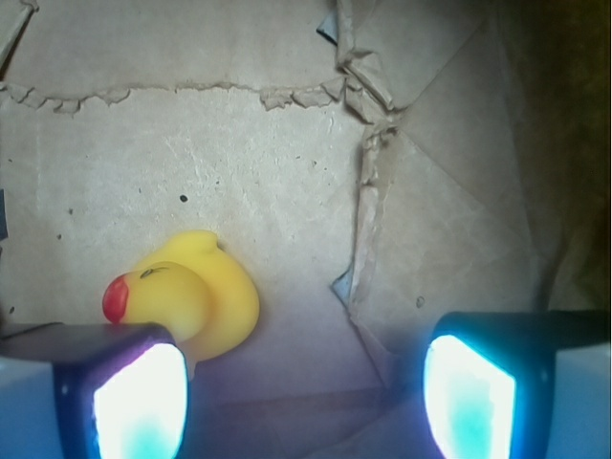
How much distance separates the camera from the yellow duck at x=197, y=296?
7.4 cm
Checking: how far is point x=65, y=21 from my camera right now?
8.7 cm
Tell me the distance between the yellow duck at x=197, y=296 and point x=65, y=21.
9.3 cm
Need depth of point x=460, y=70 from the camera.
9.5 cm
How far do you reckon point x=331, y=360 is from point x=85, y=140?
9.1 cm
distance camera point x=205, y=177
8.7 cm
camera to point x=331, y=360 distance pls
8.5 cm
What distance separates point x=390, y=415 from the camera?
8.4 cm
